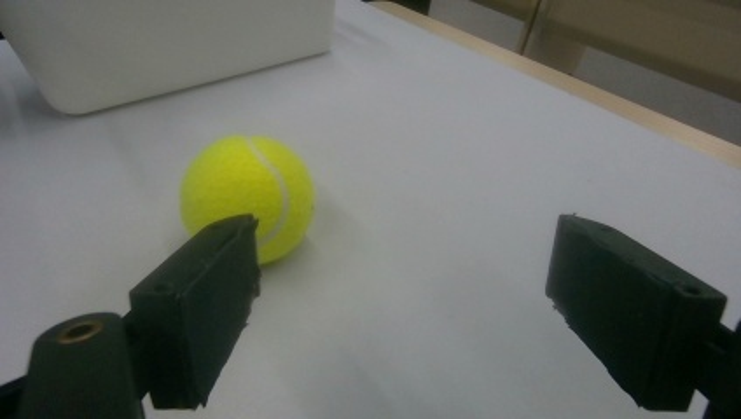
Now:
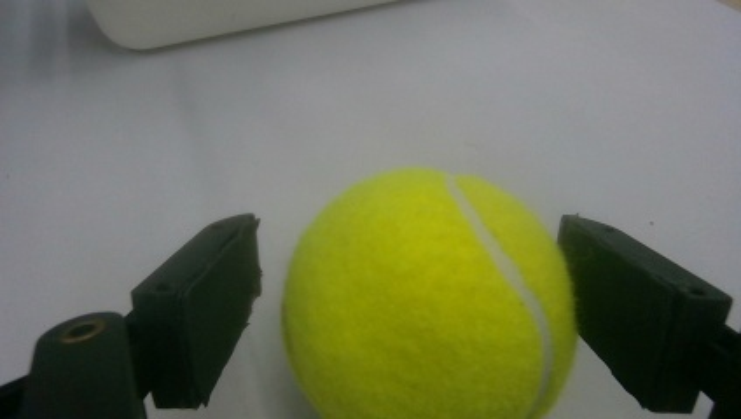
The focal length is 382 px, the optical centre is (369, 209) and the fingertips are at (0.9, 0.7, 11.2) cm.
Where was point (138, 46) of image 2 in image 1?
[78, 111]
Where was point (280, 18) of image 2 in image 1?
[182, 86]
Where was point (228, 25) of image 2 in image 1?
[144, 93]
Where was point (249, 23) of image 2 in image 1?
[159, 91]
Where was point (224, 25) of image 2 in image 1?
[141, 94]
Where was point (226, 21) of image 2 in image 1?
[142, 91]
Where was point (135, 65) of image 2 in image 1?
[76, 126]
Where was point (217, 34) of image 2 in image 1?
[136, 100]
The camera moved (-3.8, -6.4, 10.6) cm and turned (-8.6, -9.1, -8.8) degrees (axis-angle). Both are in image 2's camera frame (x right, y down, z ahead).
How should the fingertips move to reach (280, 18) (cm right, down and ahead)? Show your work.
Match in image 1: (182, 86)
Lens distortion: small, but there's too little parallax to triangulate reliably
Depth by eye ≈ 22.1 cm
Right of the camera ≈ -5.2 cm
Down from the camera ≈ -11.2 cm
From the fingertips = (right, down, depth) − fingertips = (-5.2, -11.2, 22.1) − (0.9, 0.7, 11.2) = (-6.1, -11.9, 10.9) cm
Between the fingers? no
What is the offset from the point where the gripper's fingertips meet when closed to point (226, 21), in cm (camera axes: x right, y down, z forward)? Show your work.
Match in image 1: (142, 91)
Lens distortion: small
Corrected for the turn = (142, 91) rotated by (8.6, 9.1, 8.8) degrees = (230, 7)
Parallax in y = 7 − 21 = -14 px
Pixels from centre = 7 − 209 = -202 px
Depth = (focal length × move down − pixels from centre × move ahead) ÷ parallax = (382 × (-6.4) − (-202) × 10.6) ÷ (-14) = (-2444.8 − (-2141.2)) ÷ (-14) = -303.6 ÷ (-14) = 21.7 cm
Right of the camera = (x − centre x) × depth ÷ focal length = (226 − 369) × 21.7 ÷ 382 = -8.1 cm
Down from the camera = (y − centre y) × depth ÷ focal length = (21 − 209) × 21.7 ÷ 382 = -10.7 cm
From the fingertips = (right, down, depth) − fingertips = (-8.1, -10.7, 21.7) − (0.9, 0.7, 11.2) = (-9.0, -11.4, 10.5) cm
Between the fingers? no
